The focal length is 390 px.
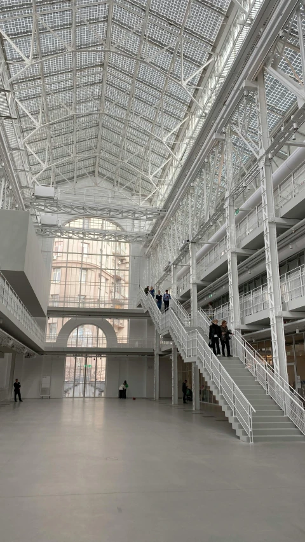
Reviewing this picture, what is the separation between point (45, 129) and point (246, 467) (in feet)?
96.3

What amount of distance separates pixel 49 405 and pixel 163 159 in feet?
74.0

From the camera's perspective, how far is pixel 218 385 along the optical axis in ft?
47.7

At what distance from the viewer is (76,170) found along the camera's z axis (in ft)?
125

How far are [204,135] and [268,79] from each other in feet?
14.4

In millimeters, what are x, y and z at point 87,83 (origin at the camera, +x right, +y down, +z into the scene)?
(-4729, -13611, 28578)

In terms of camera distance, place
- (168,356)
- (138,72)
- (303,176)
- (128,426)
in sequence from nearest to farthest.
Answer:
(128,426) < (303,176) < (138,72) < (168,356)

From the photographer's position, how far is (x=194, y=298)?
2609 cm

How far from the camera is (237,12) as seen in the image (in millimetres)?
19719

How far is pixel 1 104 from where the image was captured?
63.2ft

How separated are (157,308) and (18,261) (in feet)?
39.9

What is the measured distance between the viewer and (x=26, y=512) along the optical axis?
539 cm

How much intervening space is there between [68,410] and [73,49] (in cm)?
2018

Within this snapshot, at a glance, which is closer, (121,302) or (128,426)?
(128,426)

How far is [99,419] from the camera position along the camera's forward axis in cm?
1761

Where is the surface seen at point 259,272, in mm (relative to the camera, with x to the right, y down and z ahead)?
(5853, 69, 21516)

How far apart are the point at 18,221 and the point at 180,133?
16.3m

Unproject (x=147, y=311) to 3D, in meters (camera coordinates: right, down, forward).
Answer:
(-0.49, 3.61, 35.53)

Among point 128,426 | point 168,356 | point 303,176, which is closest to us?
point 128,426

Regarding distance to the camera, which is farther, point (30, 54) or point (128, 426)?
point (30, 54)

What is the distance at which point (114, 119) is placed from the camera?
32.8 meters

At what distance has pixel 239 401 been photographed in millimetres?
12641

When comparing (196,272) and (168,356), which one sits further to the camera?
(168,356)
